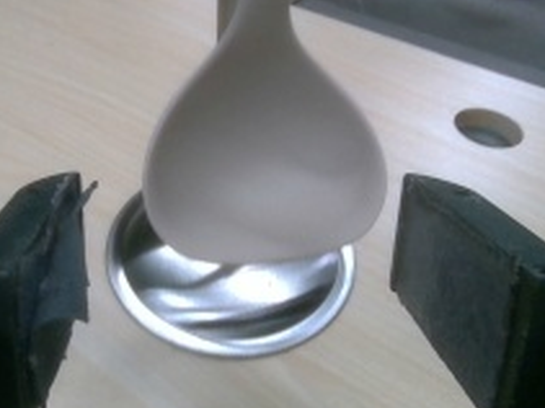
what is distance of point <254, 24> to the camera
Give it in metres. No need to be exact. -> 0.17
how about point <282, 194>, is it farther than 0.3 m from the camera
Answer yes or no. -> No.
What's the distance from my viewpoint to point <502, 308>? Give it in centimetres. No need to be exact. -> 8
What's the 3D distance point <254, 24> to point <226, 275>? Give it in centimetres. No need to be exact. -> 18
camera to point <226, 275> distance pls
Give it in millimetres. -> 324
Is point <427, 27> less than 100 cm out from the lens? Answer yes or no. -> No.
